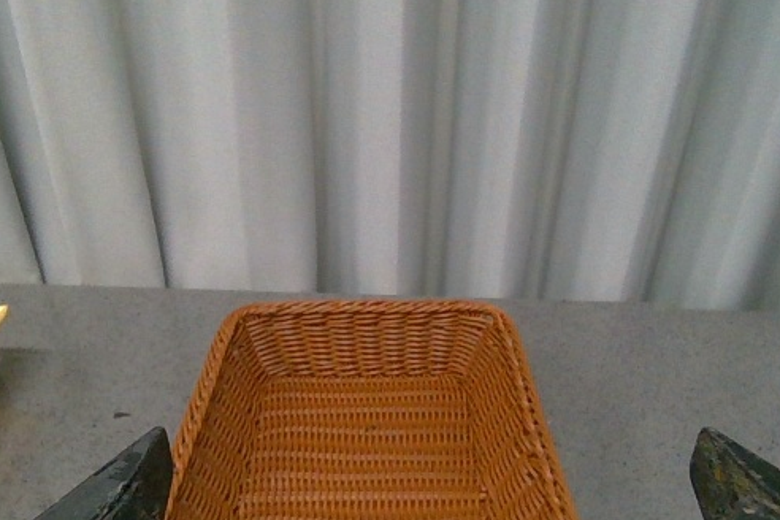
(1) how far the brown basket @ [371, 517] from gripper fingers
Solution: 34.7 centimetres, roughly.
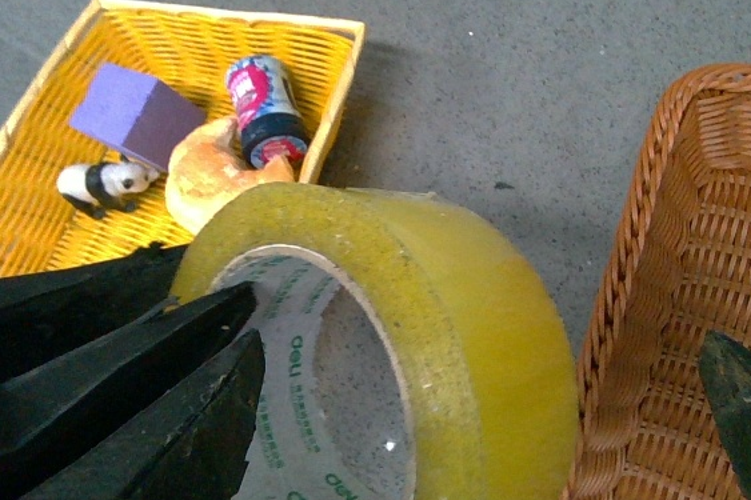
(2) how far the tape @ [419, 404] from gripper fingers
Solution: 1.6 centimetres, roughly.
